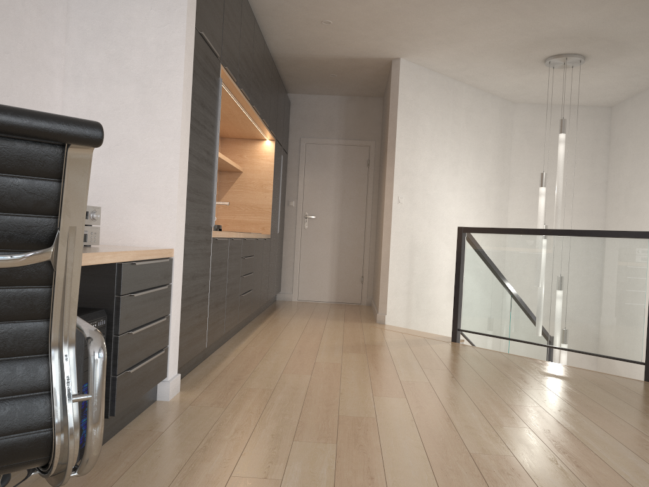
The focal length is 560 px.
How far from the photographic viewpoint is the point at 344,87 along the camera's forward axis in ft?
22.7

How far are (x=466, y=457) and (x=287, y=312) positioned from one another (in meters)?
4.06

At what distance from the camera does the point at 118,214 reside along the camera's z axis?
2.78 meters

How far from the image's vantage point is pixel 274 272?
21.8ft

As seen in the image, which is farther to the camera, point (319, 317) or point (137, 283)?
point (319, 317)

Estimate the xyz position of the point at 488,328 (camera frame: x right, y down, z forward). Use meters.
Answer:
(1.36, 0.71, 4.65)

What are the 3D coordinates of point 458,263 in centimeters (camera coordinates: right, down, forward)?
(116, 17, 486)

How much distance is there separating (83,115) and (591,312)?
11.6 ft

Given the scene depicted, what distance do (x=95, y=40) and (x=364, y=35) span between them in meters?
2.90

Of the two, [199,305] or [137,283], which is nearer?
[137,283]

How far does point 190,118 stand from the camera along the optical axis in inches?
115

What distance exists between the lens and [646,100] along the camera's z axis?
630cm

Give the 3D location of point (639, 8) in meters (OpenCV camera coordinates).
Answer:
(2.38, -1.77, 4.25)

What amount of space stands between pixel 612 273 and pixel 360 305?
365cm

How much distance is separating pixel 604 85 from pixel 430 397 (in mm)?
4826

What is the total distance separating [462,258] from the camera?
4.86m

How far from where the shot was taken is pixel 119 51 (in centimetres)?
277

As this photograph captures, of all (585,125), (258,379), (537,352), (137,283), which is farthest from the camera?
(585,125)

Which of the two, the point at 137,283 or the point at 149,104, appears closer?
the point at 137,283

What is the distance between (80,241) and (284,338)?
380 cm

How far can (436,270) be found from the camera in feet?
20.5

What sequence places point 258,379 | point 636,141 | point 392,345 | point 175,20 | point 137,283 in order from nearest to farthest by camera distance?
point 137,283 < point 175,20 < point 258,379 < point 392,345 < point 636,141

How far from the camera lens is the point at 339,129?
7302mm
